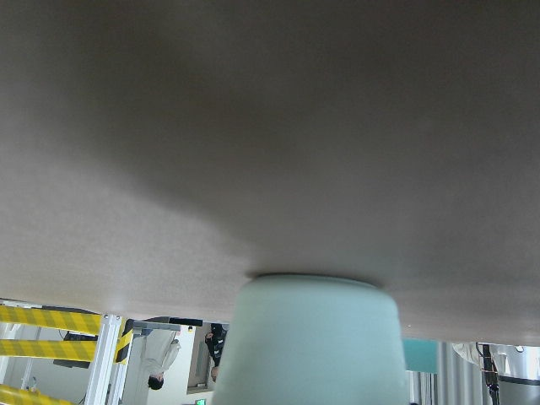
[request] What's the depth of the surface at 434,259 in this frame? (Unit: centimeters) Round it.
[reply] I'd say 9 centimeters.
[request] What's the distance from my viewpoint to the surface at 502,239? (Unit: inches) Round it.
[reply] The surface at 502,239 sits about 3 inches away.
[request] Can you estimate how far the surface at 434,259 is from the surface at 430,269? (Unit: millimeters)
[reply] About 12 millimeters, straight-line.
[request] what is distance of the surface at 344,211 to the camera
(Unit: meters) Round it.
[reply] Roughly 0.06 meters from the viewpoint.
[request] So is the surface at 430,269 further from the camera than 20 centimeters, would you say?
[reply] No.
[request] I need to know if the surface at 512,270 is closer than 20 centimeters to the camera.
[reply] Yes.
